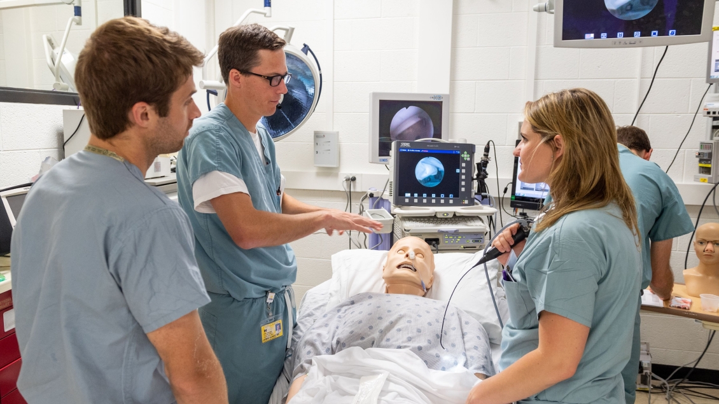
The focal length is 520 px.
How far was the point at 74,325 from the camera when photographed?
0.91 metres

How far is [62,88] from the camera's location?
275 cm

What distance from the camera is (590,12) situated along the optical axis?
2260mm

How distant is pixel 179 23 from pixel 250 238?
2.61 meters

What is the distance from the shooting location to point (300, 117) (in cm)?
314

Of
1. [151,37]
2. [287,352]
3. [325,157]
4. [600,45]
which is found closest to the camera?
[151,37]

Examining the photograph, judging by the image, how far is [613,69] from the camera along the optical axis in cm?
334

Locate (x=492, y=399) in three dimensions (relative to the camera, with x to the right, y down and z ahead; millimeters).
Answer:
(333, 495, 1293)

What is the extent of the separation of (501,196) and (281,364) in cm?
223

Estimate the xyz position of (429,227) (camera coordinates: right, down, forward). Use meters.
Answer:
(0.36, 0.13, 2.62)

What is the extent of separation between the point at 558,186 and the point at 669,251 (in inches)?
51.7

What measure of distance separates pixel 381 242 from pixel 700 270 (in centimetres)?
156

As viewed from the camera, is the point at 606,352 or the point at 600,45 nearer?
the point at 606,352

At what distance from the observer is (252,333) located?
67.6 inches

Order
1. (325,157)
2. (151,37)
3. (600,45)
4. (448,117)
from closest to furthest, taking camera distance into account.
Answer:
(151,37) → (600,45) → (448,117) → (325,157)

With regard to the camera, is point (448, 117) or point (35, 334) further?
point (448, 117)

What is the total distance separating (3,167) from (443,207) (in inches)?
84.3

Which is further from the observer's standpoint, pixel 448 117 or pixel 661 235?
pixel 448 117

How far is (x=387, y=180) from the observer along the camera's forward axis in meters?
3.62

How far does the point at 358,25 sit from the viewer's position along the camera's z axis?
3.63 meters

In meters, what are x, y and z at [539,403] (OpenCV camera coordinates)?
(0.45, 0.50, 1.28)

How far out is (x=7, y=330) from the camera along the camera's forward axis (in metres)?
1.84

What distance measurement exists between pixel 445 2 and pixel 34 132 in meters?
2.56
